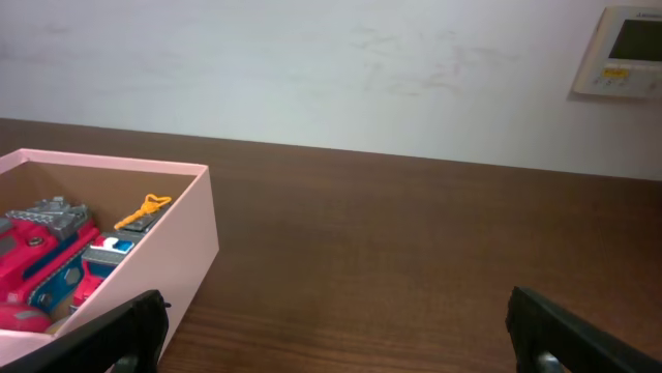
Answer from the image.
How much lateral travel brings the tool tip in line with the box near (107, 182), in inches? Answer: 8.6 in to the left.
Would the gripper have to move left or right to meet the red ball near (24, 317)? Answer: Left.
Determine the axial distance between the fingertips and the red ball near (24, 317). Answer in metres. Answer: 0.094 m.
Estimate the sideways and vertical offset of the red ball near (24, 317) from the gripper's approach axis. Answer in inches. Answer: 8.1 in to the left and 4.0 in down.
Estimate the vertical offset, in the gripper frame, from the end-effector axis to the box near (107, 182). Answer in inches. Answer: 2.5 in down.
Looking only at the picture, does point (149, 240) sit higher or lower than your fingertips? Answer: Higher.
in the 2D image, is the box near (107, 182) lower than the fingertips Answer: No.
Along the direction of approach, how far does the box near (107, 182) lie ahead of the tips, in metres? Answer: 0.227 m.
